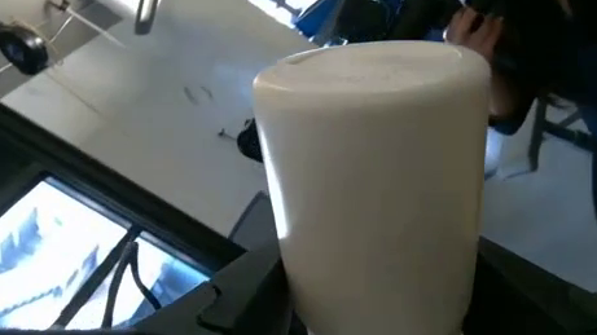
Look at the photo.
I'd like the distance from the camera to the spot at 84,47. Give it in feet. about 10 feet
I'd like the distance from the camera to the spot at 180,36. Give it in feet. about 11 feet
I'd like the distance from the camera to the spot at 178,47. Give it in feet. about 11 feet
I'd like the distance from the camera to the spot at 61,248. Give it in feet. about 9 feet
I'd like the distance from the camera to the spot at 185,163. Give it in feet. about 10 feet
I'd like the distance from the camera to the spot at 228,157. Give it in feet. about 10 feet
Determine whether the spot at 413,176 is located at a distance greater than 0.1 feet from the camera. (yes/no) yes
